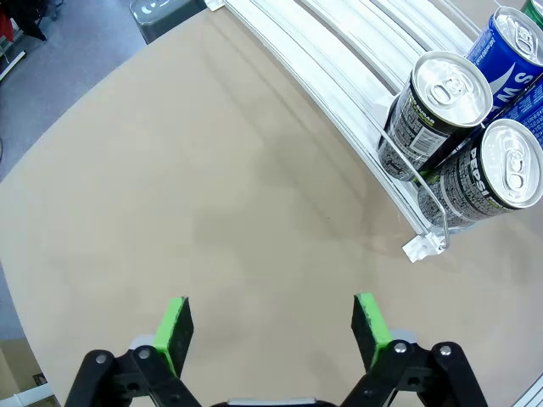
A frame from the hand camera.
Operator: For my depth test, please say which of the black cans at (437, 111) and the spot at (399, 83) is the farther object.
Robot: the spot at (399, 83)
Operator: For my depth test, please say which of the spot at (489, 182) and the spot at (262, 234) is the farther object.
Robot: the spot at (262, 234)
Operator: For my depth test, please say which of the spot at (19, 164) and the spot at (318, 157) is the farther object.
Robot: the spot at (19, 164)
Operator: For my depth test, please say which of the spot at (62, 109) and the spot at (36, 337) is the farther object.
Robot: the spot at (62, 109)
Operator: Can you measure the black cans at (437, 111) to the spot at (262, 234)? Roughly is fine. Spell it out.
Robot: eighteen centimetres
